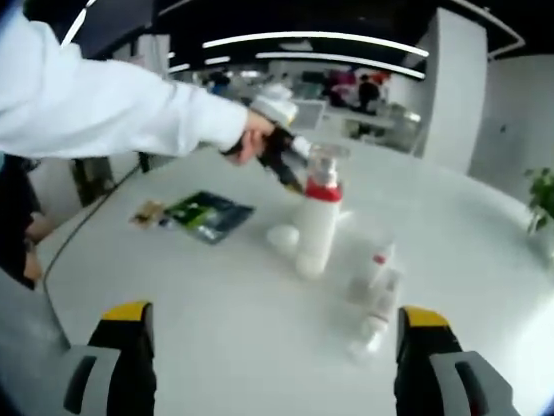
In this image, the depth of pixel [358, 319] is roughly 21.1 centimeters.
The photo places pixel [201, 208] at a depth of 38.9 centimeters.
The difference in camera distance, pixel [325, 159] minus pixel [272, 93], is -10.6 centimeters.
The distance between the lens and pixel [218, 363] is 16.2 centimeters.
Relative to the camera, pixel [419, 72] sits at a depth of 241.7 centimeters.
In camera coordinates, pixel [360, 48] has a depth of 264.4 centimeters.
